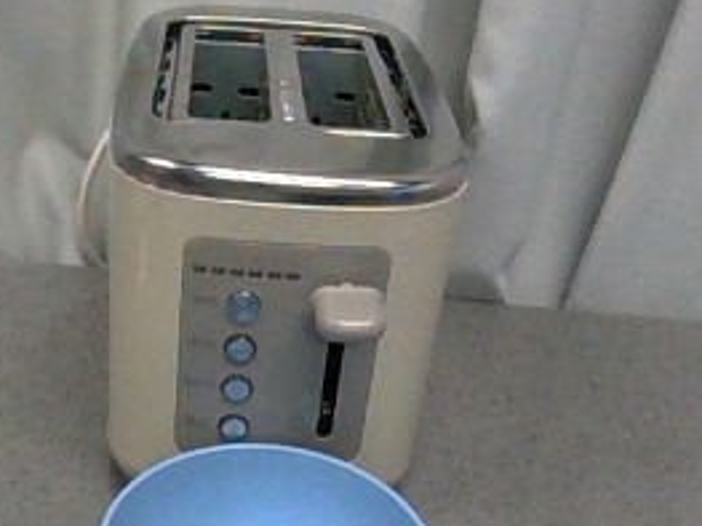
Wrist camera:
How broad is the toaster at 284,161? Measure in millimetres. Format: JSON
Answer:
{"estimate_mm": 143}
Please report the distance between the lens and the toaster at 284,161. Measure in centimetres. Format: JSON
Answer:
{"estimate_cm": 42}
